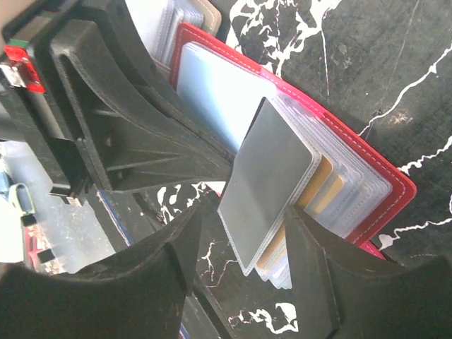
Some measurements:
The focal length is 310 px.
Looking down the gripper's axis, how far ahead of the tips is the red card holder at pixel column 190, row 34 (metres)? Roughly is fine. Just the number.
0.09

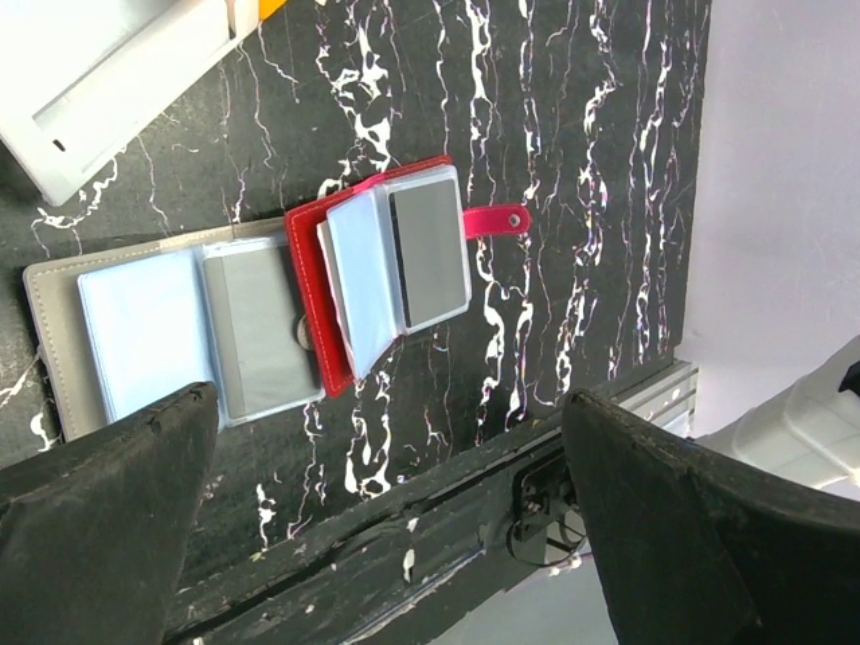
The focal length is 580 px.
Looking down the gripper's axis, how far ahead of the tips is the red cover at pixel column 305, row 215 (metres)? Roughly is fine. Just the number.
0.15

